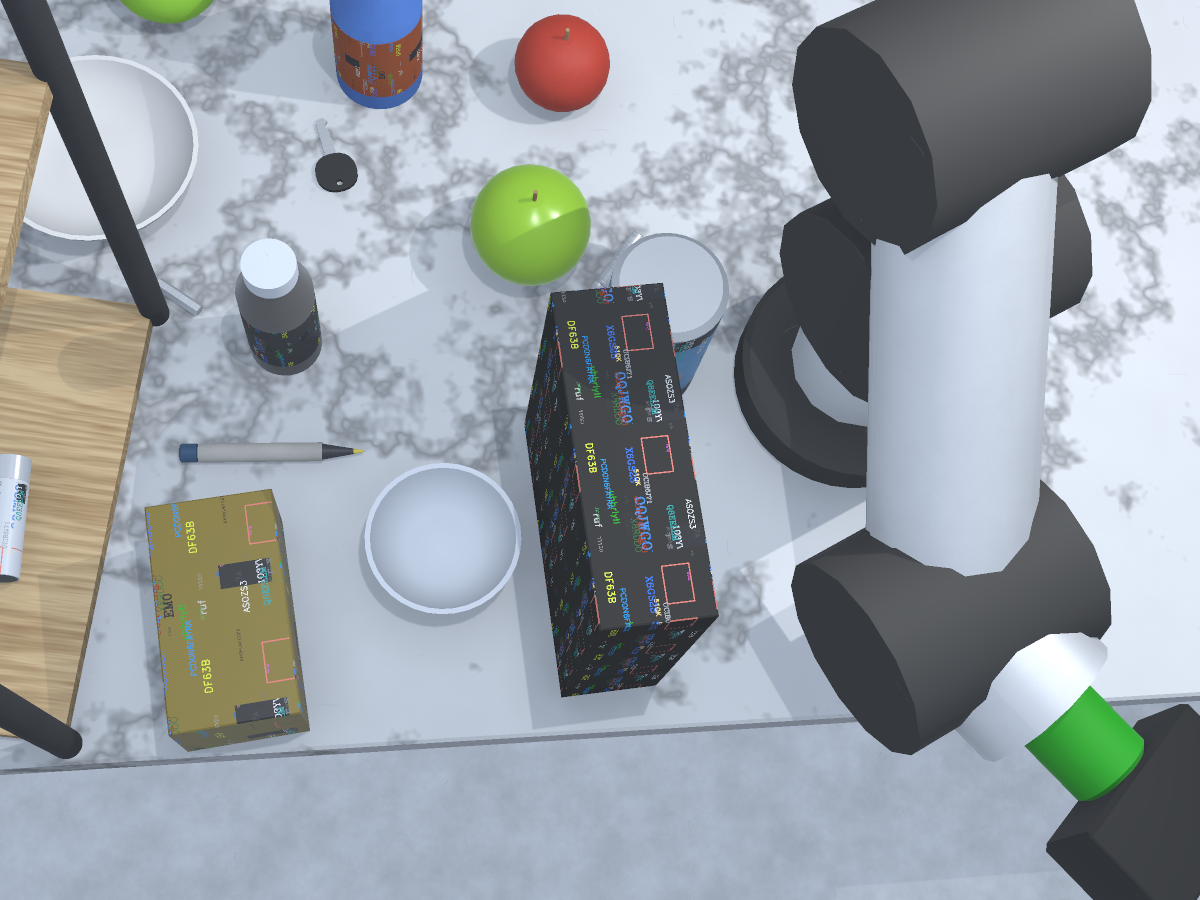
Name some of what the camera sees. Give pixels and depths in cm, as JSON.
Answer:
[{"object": "bottle", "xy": [278, 308], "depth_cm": 84.5}, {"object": "box", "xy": [225, 620], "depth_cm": 81.0}]

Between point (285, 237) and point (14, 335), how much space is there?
0.172 m

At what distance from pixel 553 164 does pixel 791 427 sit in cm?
23.8

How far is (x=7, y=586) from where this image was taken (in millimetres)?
862

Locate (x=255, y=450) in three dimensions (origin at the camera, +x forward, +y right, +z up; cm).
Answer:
(90.2, -20.3, 0.0)

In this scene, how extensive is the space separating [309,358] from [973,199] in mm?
427

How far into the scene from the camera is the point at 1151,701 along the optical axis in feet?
3.098

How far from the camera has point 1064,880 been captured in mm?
1824

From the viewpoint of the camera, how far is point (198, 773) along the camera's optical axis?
1.751 meters

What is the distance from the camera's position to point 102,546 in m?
0.874

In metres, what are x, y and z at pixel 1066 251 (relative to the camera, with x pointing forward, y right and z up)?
(0.766, 0.234, 0.100)

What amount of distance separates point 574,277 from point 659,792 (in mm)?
981

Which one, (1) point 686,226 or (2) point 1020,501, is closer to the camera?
(2) point 1020,501

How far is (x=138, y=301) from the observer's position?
2.938 feet

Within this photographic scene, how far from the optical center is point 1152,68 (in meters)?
1.069

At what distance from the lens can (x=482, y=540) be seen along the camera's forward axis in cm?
90.7

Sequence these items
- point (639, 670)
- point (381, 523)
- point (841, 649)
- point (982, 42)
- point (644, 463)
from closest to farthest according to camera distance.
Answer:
1. point (982, 42)
2. point (644, 463)
3. point (841, 649)
4. point (639, 670)
5. point (381, 523)

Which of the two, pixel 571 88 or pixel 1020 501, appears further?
pixel 571 88
